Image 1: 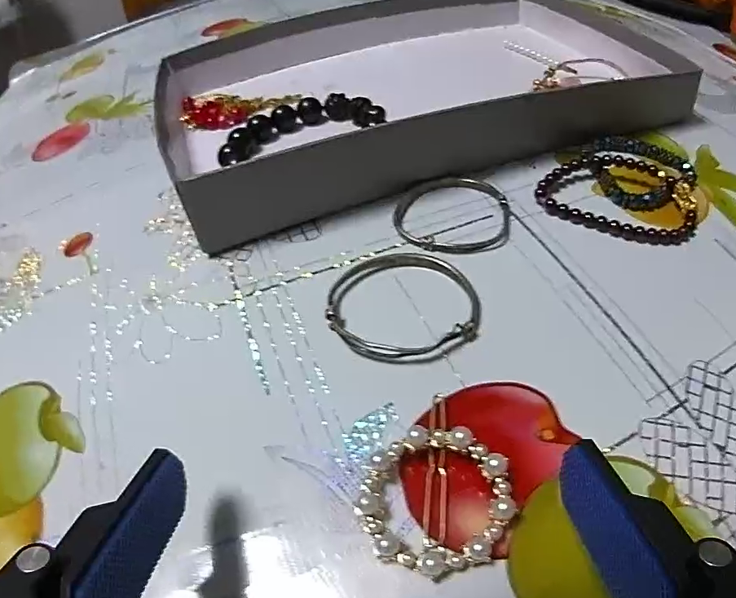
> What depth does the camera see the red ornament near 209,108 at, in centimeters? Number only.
27.5
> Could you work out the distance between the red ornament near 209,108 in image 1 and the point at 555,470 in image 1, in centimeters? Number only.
26.4
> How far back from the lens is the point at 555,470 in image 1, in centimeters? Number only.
12.5
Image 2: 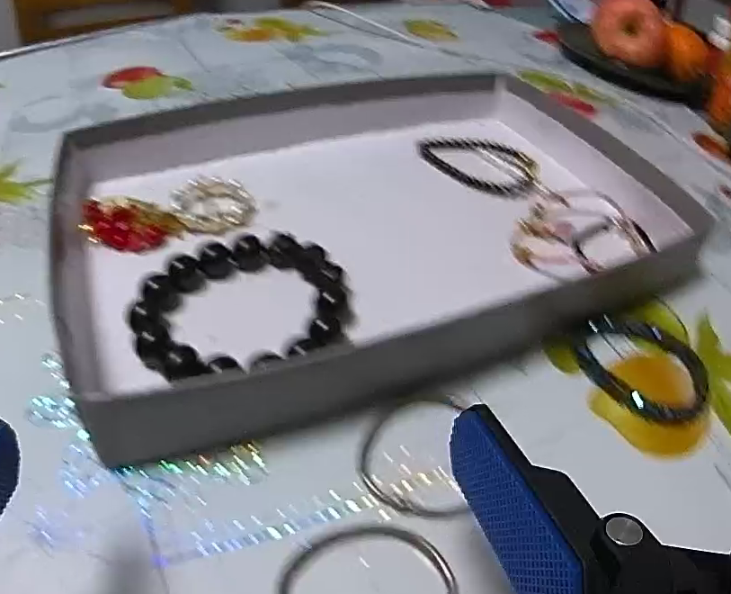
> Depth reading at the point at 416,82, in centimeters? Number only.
33.9
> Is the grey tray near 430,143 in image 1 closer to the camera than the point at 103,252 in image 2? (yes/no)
yes
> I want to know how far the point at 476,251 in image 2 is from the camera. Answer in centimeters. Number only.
26.2
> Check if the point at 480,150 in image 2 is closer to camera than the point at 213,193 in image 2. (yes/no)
no
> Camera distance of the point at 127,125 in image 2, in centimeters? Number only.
26.8
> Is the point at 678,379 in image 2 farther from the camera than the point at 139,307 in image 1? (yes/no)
yes
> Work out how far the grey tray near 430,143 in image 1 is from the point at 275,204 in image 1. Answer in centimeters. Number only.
6.9
